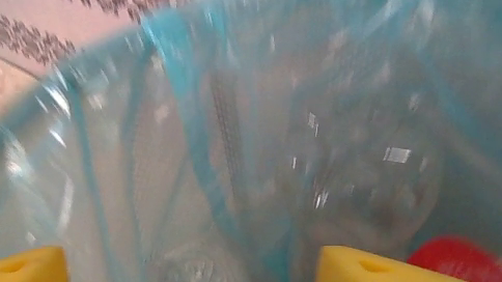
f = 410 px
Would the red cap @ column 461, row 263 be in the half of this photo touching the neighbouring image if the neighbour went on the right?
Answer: Yes
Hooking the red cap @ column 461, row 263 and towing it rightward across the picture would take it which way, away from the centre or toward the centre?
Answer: Away from the centre
